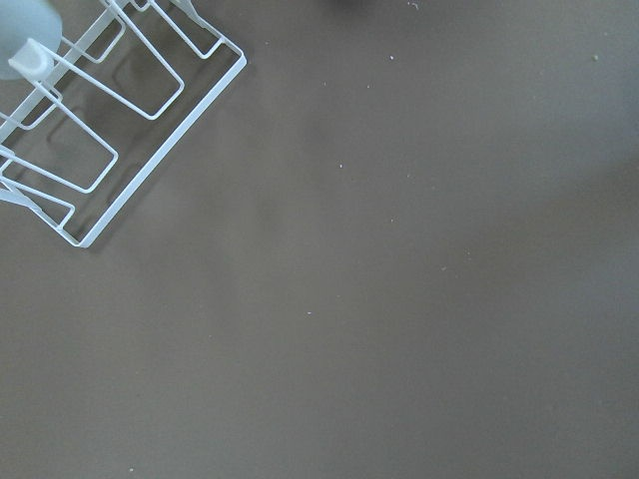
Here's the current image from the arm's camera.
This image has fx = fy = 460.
- camera depth of point (77, 328): 17.2 in.
- point (564, 313) depth value: 16.1 in.
- sensor-to-point (280, 124) distance: 17.3 in.
- point (19, 35) camera range: 12.1 in.
- point (201, 412) depth (from camera): 16.6 in.
- range point (19, 35) to point (455, 83): 13.8 in.
